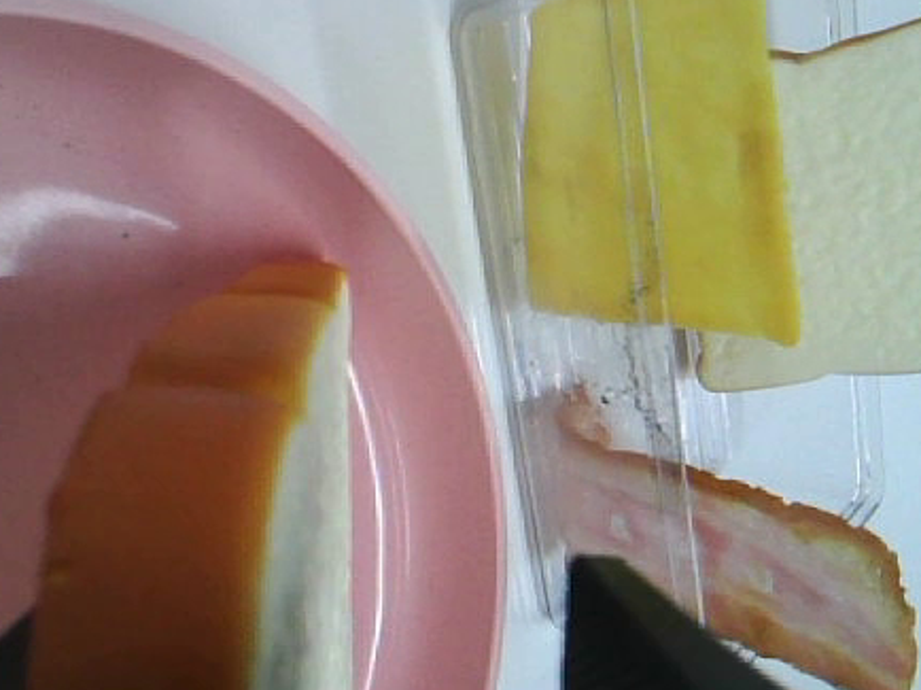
[request] Measuring the gap starting at the gripper and ending at the bacon strip @ (801,582), which direction would the ruler point, from the camera's view, right or left? Return JSON.
[reply] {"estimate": "right"}
[request] Gripper's leading side when heading for the bacon strip @ (801,582), camera view: right or left? Return JSON.
[reply] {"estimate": "right"}
[request] With y measured upward from the image's bottom edge, which of the bacon strip @ (801,582) or the bread slice @ (900,119) comes first when sorting by y descending? Return JSON.
[reply] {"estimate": "the bread slice"}
[request] If your gaze crosses the photo side to side and lands on the yellow cheese slice @ (726,257) earlier than the bread slice @ (900,119), which edge is it heading toward, right or left? Return JSON.
[reply] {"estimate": "right"}
[request] Of the yellow cheese slice @ (726,257) and the bread slice @ (900,119), how many sit further left in the photo than the bread slice @ (900,119): one or none? Return JSON.
[reply] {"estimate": "one"}
[request] Going from the bottom of the image toward the top, which do you get to later: the yellow cheese slice @ (726,257) or the bread slice @ (900,119)? Return JSON.
[reply] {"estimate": "the bread slice"}
